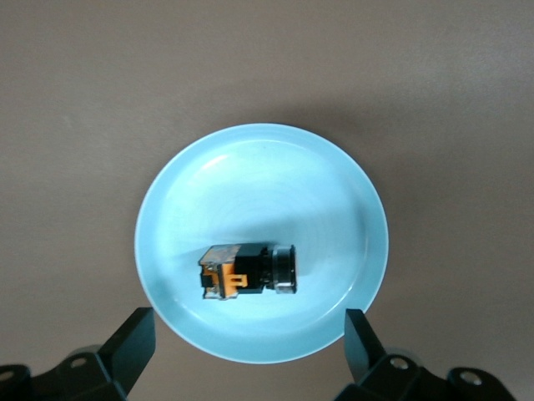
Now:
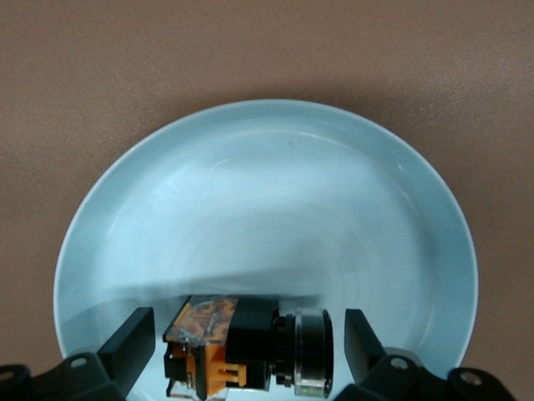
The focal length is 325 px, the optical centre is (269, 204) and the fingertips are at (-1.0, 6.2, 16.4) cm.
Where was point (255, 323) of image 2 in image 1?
[250, 253]
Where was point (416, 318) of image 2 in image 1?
[357, 253]
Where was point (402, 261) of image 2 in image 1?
[344, 217]
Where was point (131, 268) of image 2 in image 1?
[176, 231]
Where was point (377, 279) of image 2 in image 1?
[329, 228]
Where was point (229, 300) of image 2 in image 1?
[236, 246]
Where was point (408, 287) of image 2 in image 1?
[349, 233]
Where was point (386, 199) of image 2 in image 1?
[329, 178]
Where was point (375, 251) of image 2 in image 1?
[326, 211]
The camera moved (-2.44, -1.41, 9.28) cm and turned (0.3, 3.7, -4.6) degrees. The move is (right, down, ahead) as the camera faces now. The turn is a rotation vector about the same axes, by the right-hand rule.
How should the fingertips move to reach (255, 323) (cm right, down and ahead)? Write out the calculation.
Same point in image 1: (250, 253)
Lens distortion: small
Without the rotation = (250, 253) rotated by (-0.3, -3.7, 4.6) degrees = (225, 253)
Parallax in y = 253 - 323 = -70 px
Pixels from centre = 253 - 204 = 49 px
Depth = (focal length * move down - pixels from centre * move ahead) / parallax = (325 * (-1.41) - 49 * 9.28) / (-70) = (-458.25 - 454.72) / (-70) = -912.97 / (-70) = 13.0 cm
Right of the camera = (x - centre x) * depth / focal length = (255 - 269) * 13.0 / 325 = -0.6 cm
Down from the camera = (y - centre y) * depth / focal length = (323 - 204) * 13.0 / 325 = 4.8 cm
Offset = (right, down, depth) - fingertips = (-0.6, 4.8, 13.0) - (-1.0, 6.2, 16.4) = (0.4, -1.4, -3.4) cm
Would the fingertips close on that exact spot? maybe
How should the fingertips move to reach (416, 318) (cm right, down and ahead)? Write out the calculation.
Same point in image 1: (357, 253)
Lens distortion: small
Without the rotation = (357, 253) rotated by (-0.3, -3.7, 4.6) degrees = (331, 260)
Parallax in x = 331 - 416 = -85 px
Pixels from centre = 331 - 269 = 62 px
Depth = (focal length * move right - pixels from centre * move ahead) / parallax = (325 * (-2.44) - 62 * 9.28) / (-85) = (-793 - 575.36) / (-85) = -1368.36 / (-85) = 16.1 cm
Right of the camera = (x - centre x) * depth / focal length = (416 - 269) * 16.1 / 325 = 7.3 cm
Down from the camera = (y - centre y) * depth / focal length = (318 - 204) * 16.1 / 325 = 5.6 cm
Offset = (right, down, depth) - fingertips = (7.3, 5.6, 16.1) - (-1.0, 6.2, 16.4) = (8.3, -0.6, -0.3) cm
Would the fingertips close on that exact spot? no
